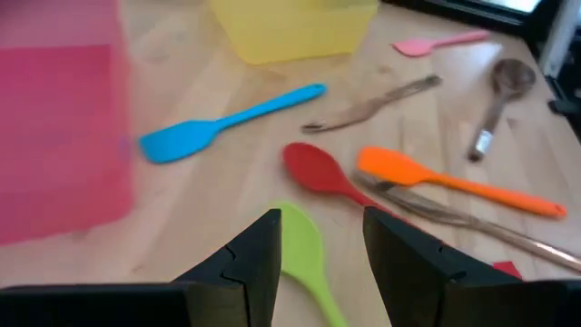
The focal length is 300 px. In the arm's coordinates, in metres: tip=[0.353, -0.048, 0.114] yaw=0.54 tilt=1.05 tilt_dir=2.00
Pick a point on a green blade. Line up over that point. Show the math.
Green blade: pixel (304, 259)
Spot straight below the gripper: (276, 303)
Offset right in the picture ≈ 0.019 m
Offset up in the picture ≈ 0.030 m
Picture right, in the arm's axes = (cos(yaw), sin(yaw)) = (cos(0.54), sin(0.54)) = (0.858, 0.514)
Picture up, in the arm's axes = (-sin(yaw), cos(yaw)) = (-0.514, 0.858)
Move = offset right × picture right + offset up × picture up = 0.019 × (0.858, 0.514) + 0.030 × (-0.514, 0.858) = (0.001, 0.036) m
Goal = tip + move = (0.353, -0.048) + (0.001, 0.036) = (0.354, -0.012) m
Length of the move = √(0.001² + 0.036²) = 0.036 m
Lined up to begin with (within 0.02 m)? 0.036 ≥ 0.02, so no
